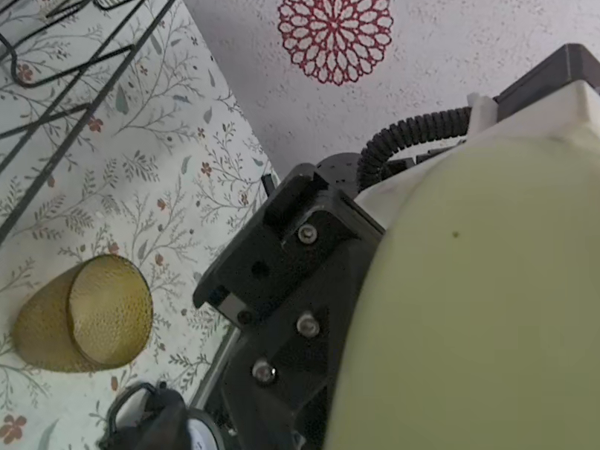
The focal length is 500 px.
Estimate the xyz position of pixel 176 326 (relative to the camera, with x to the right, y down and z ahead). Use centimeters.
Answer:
(-12.4, 9.1, 52.1)

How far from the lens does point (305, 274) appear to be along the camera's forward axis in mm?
165

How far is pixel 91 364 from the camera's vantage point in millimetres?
342

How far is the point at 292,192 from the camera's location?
0.165 m

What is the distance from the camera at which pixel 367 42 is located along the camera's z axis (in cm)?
69.5

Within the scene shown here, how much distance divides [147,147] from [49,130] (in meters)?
0.115

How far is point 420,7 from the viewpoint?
0.648 meters

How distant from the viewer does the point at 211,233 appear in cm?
60.2

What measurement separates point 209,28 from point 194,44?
0.103 metres

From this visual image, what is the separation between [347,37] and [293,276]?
601mm

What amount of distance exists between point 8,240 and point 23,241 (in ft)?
0.039

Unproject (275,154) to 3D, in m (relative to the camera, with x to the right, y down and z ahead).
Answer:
(-0.043, -0.116, 0.835)

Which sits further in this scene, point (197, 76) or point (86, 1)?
point (197, 76)

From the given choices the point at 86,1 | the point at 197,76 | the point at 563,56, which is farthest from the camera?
the point at 197,76

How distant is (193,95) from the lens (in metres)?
0.638

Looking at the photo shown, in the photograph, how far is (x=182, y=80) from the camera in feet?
2.046

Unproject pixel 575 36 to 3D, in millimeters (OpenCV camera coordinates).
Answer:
(356, -229, 611)

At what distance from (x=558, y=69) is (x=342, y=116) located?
65.0 centimetres

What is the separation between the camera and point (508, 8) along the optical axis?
616 mm

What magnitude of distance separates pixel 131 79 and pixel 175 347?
27.3cm

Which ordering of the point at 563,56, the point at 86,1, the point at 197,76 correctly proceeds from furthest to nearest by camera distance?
the point at 197,76, the point at 86,1, the point at 563,56

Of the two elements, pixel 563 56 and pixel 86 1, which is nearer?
pixel 563 56
